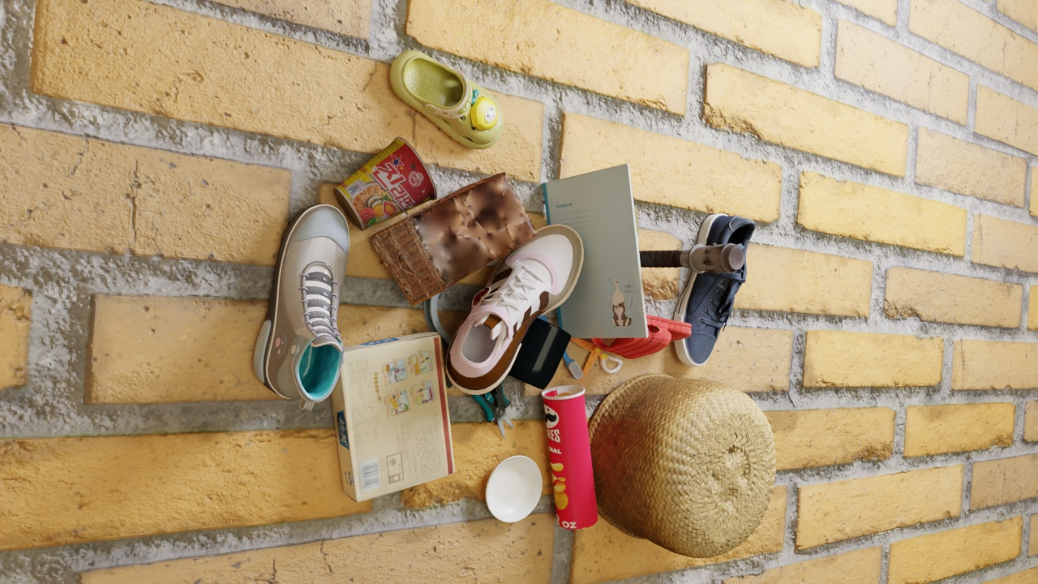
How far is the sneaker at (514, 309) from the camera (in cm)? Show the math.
Opposite edges: (573, 230), (452, 384)
Real size across the line of sight ≈ 27.8 cm
Apparent size = sqrt((573 - 452)^2 + (384 - 230)^2) = 196 px
Focal length ≈ 740 px
Depth = focal length * real size / apparent size = 740 * 27.8 / 196 = 105.0 cm
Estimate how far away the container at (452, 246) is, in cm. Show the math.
Opposite edges: (389, 272), (521, 203)
Real size across the line of sight ≈ 20.8 cm
Apparent size = sqrt((521 - 389)^2 + (272 - 203)^2) = 149 px
Depth = focal length * real size / apparent size = 740 * 20.8 / 149 = 103.3 cm
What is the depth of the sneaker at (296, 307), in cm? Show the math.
Opposite edges: (335, 206), (286, 399)
Real size across the line of sight ≈ 24.8 cm
Apparent size = sqrt((335 - 286)^2 + (399 - 206)^2) = 199 px
Depth = focal length * real size / apparent size = 740 * 24.8 / 199 = 92.2 cm
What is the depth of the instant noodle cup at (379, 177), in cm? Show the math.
Opposite edges: (344, 209), (422, 163)
Real size across the line of sight ≈ 12.2 cm
Apparent size = sqrt((422 - 344)^2 + (209 - 163)^2) = 91 px
Depth = focal length * real size / apparent size = 740 * 12.2 / 91 = 99.2 cm
